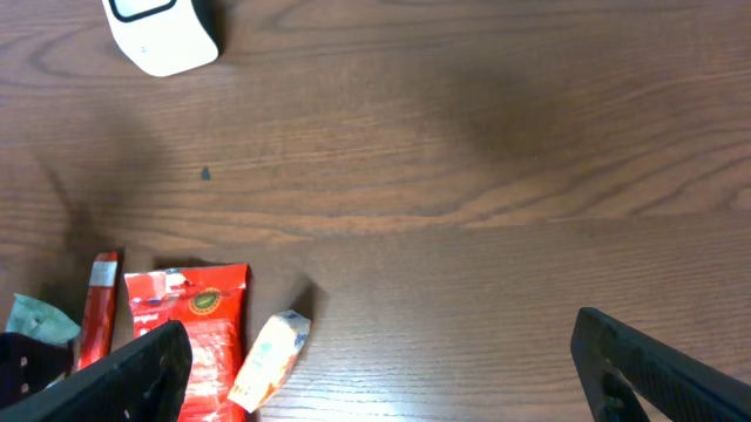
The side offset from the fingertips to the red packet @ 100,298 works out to 0.27 meters left.
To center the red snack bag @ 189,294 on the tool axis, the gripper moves 0.17 meters left and 0.15 meters down.
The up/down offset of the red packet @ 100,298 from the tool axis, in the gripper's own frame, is 0.16 meters down.
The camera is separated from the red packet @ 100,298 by 0.37 meters.
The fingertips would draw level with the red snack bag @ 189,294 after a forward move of 0.21 meters.
